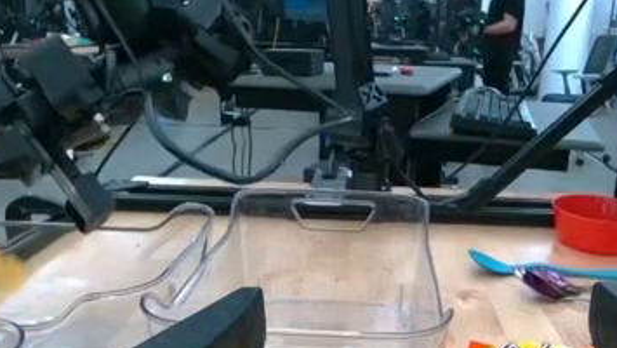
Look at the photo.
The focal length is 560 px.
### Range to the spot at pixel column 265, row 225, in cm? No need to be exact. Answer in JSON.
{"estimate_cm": 56}

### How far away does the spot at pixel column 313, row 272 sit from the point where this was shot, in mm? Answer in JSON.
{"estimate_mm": 569}

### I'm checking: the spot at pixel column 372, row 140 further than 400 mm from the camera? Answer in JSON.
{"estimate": true}

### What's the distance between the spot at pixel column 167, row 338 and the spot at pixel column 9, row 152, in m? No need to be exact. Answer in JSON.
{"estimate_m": 0.40}

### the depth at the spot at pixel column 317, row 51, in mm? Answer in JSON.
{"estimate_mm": 1262}

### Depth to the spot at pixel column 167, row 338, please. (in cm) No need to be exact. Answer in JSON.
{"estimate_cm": 8}

